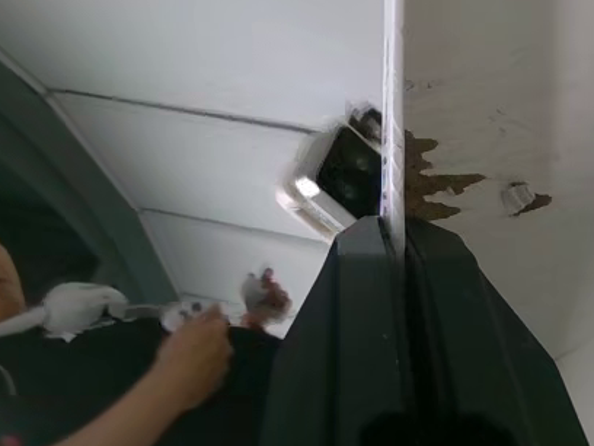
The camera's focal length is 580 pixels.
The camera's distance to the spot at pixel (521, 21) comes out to one hundred fourteen millimetres.
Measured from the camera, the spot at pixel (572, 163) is one hundred thirteen millimetres away.
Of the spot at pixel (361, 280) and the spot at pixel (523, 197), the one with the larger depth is the spot at pixel (523, 197).
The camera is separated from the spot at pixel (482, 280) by seventy-three millimetres.
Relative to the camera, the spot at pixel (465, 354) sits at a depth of sixty-four millimetres.
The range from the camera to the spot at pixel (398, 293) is seventy-five millimetres.
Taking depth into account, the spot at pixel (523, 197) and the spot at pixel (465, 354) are fifty-eight millimetres apart.
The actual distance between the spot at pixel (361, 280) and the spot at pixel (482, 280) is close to fifteen millimetres.
